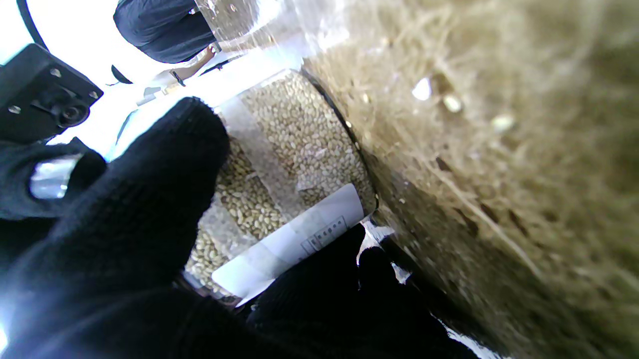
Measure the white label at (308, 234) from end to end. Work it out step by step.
Physical size ≈ 6.1 cm
Opposite edges: (226, 289), (359, 201)
Size in the image = √((359 − 226)² + (289 − 201)²) = 159 px
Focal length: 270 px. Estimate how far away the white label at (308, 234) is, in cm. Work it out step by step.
Distance = focal length × physical size ÷ size in the image = 270 × 6.1 ÷ 159 = 10.4 cm
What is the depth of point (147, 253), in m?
0.061
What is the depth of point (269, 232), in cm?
9.9
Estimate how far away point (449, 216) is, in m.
0.069
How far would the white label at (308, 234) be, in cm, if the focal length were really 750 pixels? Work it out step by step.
Distance = focal length × physical size ÷ size in the image = 750 × 6.1 ÷ 159 = 28.8 cm
